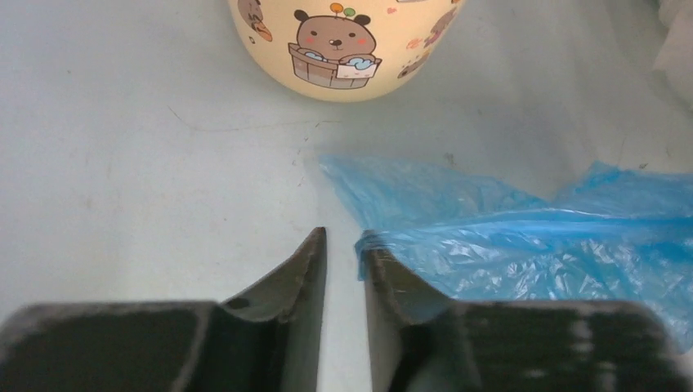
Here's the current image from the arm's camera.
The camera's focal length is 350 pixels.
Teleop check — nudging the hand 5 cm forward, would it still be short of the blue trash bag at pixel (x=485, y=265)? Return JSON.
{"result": true}

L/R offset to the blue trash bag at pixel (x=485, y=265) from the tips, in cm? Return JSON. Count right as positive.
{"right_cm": 12.5}

